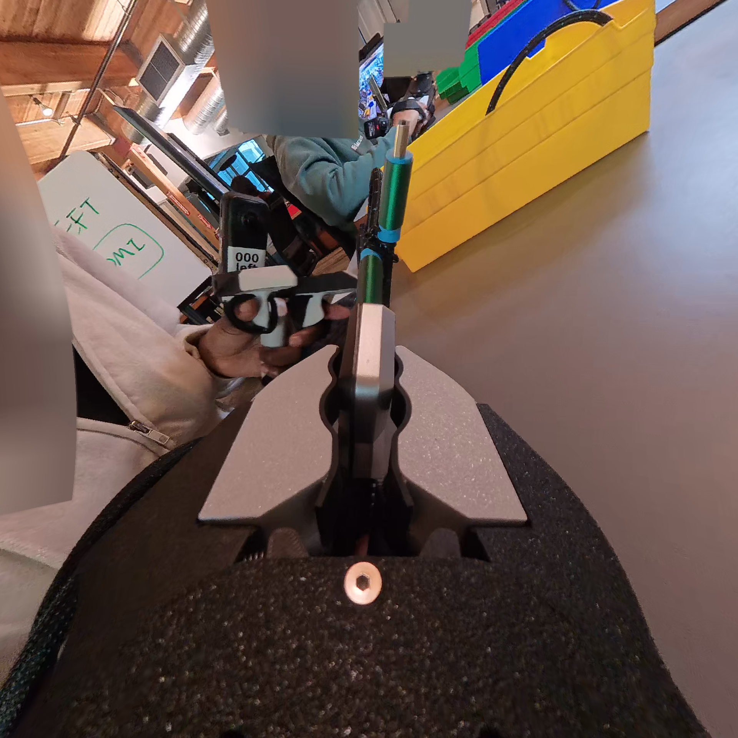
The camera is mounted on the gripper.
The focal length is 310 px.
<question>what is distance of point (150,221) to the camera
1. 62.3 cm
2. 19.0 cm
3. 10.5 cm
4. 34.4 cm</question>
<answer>1.</answer>
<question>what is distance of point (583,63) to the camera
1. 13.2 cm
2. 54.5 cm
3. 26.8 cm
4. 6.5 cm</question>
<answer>3.</answer>
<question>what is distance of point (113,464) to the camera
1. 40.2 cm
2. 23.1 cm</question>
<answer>2.</answer>
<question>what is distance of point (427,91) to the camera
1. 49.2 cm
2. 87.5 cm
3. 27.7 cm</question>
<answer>2.</answer>
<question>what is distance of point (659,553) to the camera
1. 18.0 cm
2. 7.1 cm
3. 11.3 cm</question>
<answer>3.</answer>
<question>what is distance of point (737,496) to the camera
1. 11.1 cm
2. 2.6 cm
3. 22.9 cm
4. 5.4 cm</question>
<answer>1.</answer>
